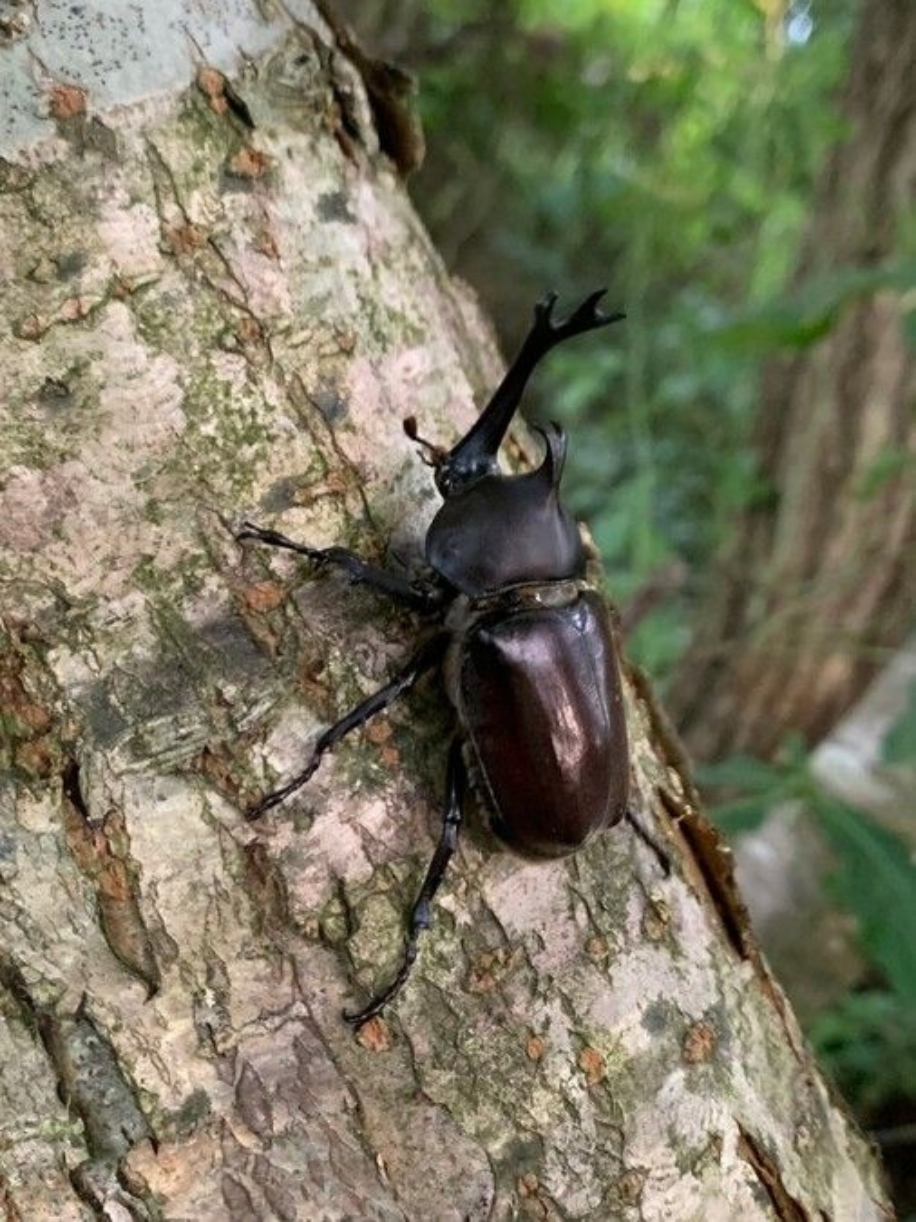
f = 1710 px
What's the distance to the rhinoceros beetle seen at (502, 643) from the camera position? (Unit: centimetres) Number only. 22.6
